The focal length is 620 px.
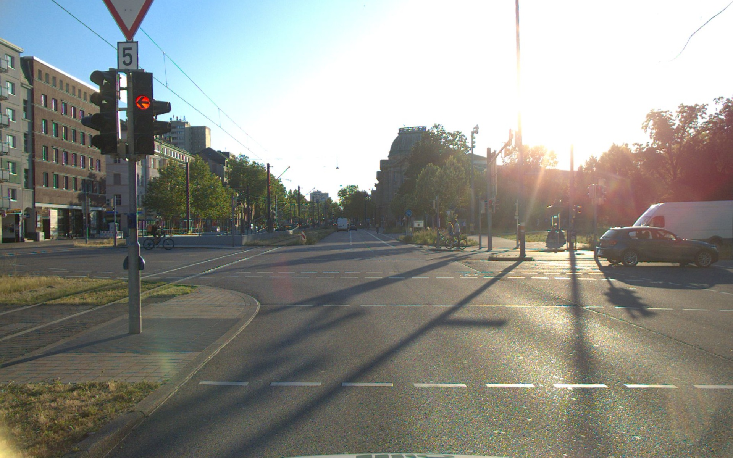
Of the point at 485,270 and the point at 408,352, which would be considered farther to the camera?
the point at 485,270

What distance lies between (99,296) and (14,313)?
240 centimetres

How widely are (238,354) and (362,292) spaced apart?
272 inches

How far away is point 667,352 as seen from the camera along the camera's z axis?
24.9ft

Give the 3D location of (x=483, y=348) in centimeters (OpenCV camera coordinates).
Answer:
(137, 144, 756)

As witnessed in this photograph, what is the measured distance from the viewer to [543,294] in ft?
45.1

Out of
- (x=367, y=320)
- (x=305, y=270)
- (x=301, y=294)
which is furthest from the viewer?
(x=305, y=270)

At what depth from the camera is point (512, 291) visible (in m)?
14.2

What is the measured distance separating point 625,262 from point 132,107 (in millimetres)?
20757

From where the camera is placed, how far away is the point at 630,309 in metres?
11.5

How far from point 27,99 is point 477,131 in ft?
173

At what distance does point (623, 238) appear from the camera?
22.8 m

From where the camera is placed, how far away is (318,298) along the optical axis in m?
12.8

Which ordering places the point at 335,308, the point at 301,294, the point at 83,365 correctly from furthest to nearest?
the point at 301,294 > the point at 335,308 > the point at 83,365

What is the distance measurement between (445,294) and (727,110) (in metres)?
57.6

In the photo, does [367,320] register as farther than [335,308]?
No

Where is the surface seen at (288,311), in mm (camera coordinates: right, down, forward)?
(-1510, 1474, 11067)

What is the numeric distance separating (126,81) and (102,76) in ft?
1.07

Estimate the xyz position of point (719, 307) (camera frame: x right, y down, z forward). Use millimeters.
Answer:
(6821, 1549, 12113)

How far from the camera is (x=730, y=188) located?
6930cm

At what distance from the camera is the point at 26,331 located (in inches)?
360

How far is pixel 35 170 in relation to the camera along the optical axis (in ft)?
240

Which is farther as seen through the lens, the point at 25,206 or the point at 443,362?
the point at 25,206
